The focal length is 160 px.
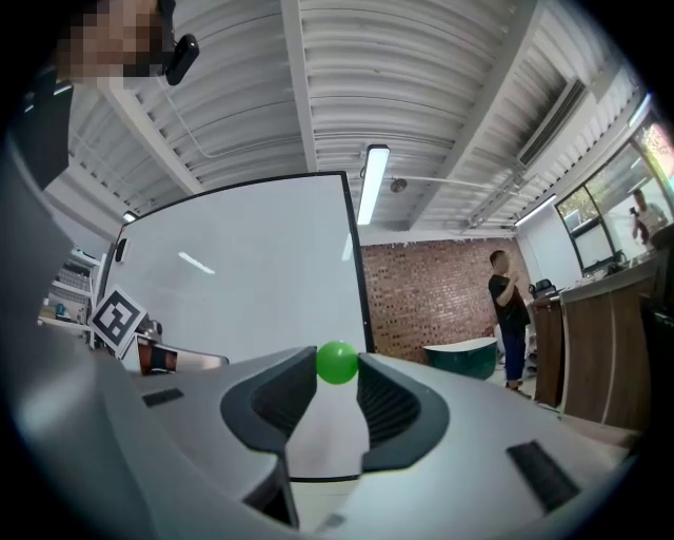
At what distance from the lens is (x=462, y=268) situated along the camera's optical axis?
103.94 inches

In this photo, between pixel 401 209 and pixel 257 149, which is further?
pixel 401 209

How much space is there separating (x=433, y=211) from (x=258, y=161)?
2.929m

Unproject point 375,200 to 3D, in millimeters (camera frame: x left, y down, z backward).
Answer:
(-465, -790, -1776)

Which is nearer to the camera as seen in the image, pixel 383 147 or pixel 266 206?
pixel 266 206

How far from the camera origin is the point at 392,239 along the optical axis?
2837 millimetres

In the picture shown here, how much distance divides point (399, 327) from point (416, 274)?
0.949 meters

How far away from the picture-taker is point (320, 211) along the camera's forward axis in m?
0.451

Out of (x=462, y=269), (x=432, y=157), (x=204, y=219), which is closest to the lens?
(x=204, y=219)

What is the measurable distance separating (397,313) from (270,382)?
2668 millimetres

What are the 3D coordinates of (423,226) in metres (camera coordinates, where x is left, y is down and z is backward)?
(-1.752, -0.830, -2.903)

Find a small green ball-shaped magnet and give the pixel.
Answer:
(337, 362)

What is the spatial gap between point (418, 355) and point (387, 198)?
100.64 inches

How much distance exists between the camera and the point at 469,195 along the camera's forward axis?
2.201 metres

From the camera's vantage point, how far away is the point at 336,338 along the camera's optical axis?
1.127 feet

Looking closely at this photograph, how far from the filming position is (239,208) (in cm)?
45.2

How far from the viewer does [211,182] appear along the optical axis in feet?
5.300

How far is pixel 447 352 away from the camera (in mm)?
1744
